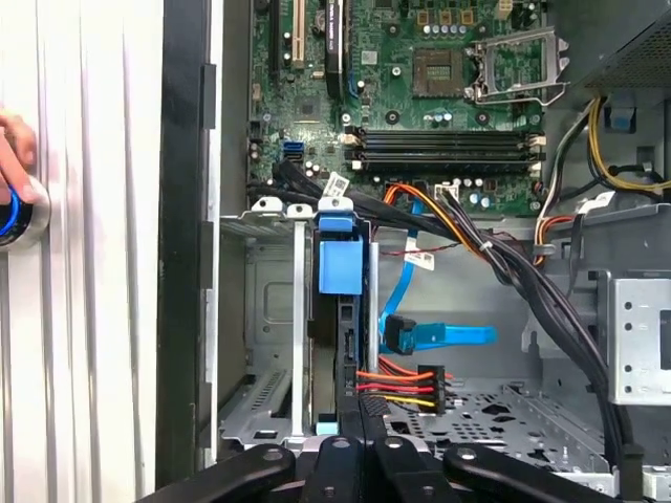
**Question:** What's the depth to the point at x=101, y=195? [inches]
**Answer:** About 14.8 in

**Question:** Need depth of the point at x=57, y=475 from the camera. [inches]
**Answer:** About 14.7 in

**Question:** I'm trying to figure out if the point at x=580, y=431 or the point at x=99, y=47 is closer to the camera. Which?
**Answer:** The point at x=580, y=431

